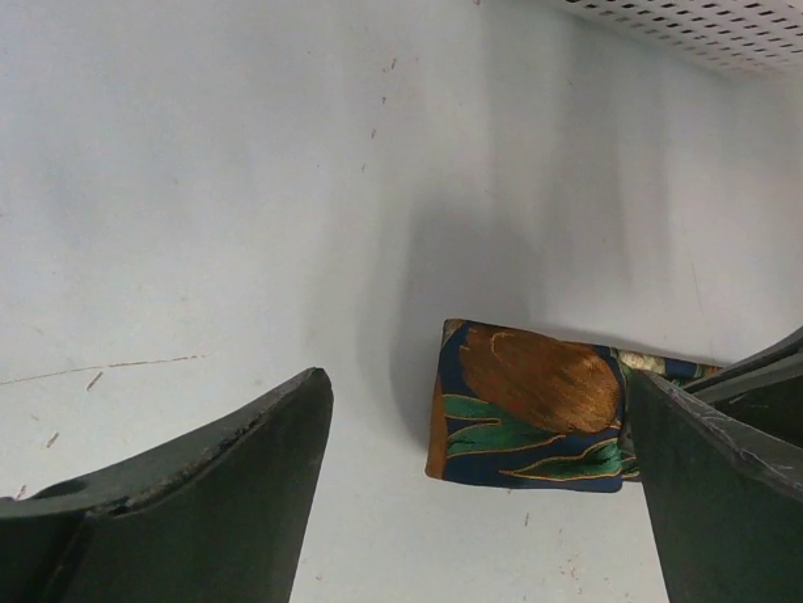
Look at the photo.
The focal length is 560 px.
fingertip-to-white plastic basket at pixel (751, 38) lateral offset ... right: 13.5 centimetres
fingertips to the white plastic basket at pixel (751, 38) along approach axis ... 19.9 centimetres
